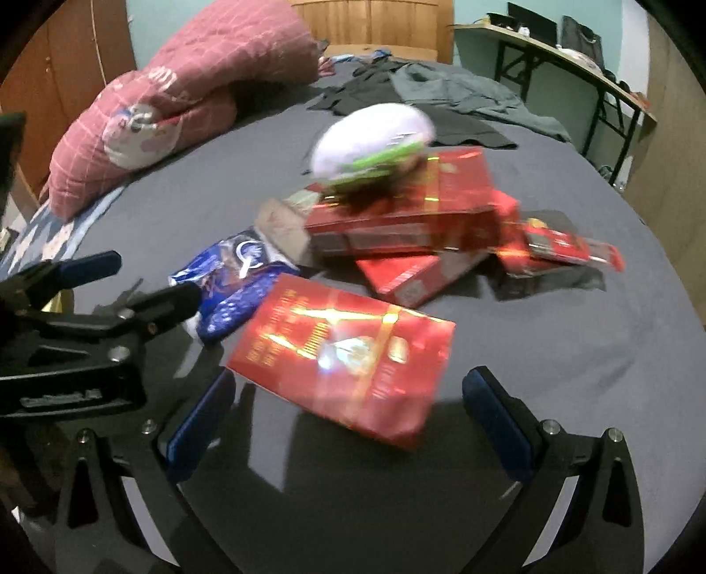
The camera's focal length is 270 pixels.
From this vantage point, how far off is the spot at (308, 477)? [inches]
Maybe 3.7 inches.
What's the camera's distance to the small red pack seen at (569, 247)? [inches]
Depth: 4.5 inches.
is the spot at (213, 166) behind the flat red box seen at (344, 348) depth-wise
Yes.
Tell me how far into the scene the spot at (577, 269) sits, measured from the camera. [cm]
I'd estimate 12.0 centimetres.
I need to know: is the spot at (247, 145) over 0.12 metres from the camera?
Yes.
